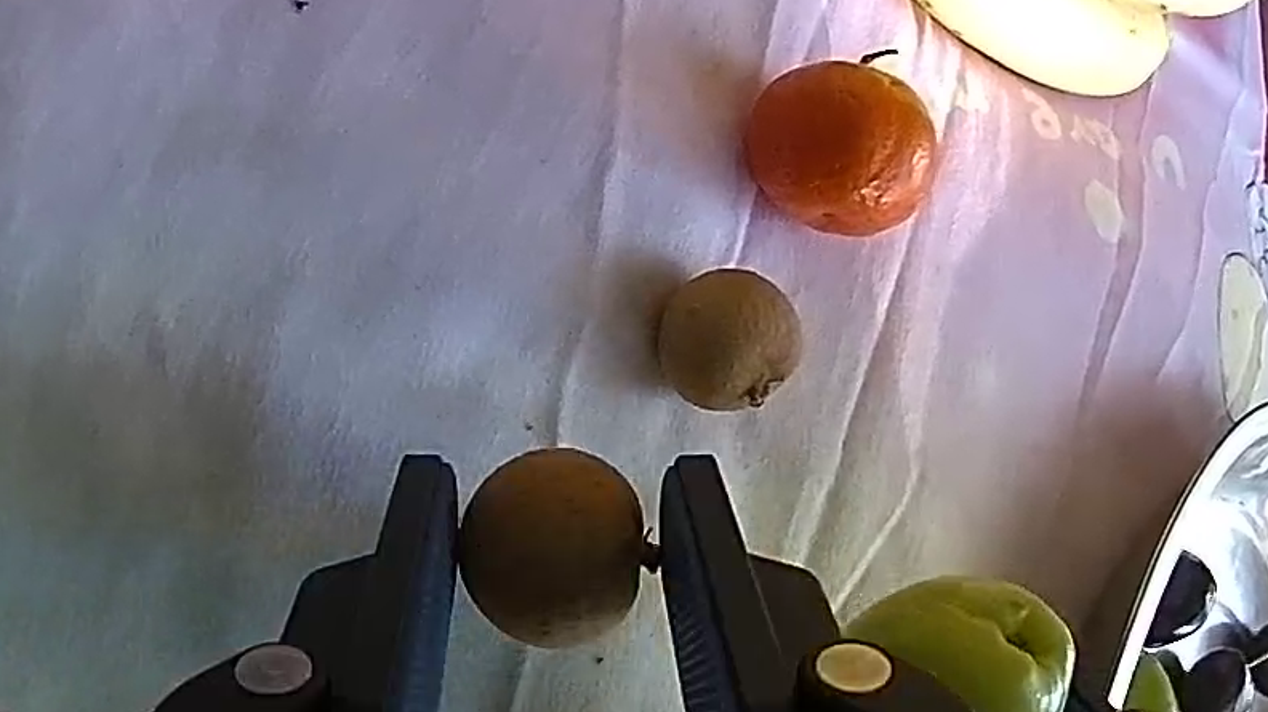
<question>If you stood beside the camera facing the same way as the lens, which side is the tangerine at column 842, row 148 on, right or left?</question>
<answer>right</answer>
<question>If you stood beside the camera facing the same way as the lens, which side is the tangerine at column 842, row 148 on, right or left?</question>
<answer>right</answer>
